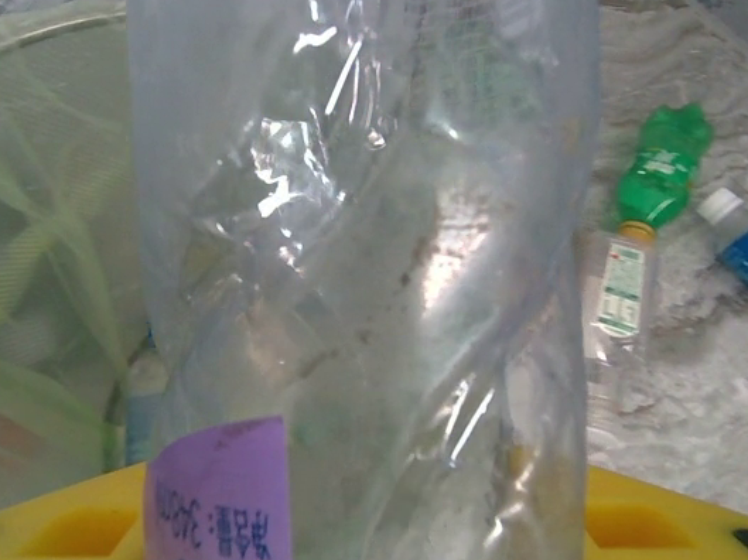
The width of the white label located at <625, 267> is 30 mm.
